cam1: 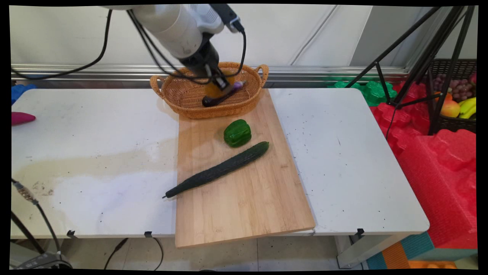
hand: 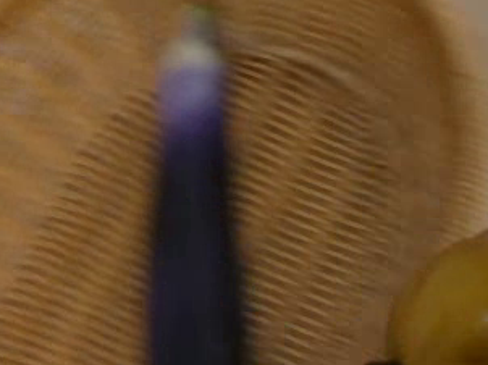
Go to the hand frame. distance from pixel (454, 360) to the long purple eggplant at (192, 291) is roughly twenty-five centimetres
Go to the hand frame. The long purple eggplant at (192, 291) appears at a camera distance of forty-one centimetres.
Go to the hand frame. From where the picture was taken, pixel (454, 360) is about sixteen centimetres away.
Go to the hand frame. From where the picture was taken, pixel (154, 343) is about forty centimetres away.
